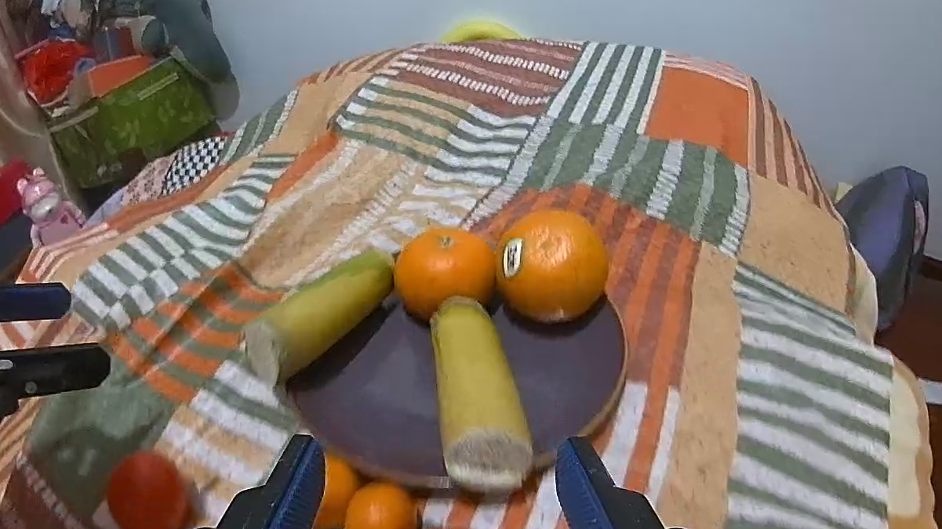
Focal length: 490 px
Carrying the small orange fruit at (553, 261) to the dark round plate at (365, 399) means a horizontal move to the left in the frame.
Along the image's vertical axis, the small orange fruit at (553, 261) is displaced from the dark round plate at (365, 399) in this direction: up.
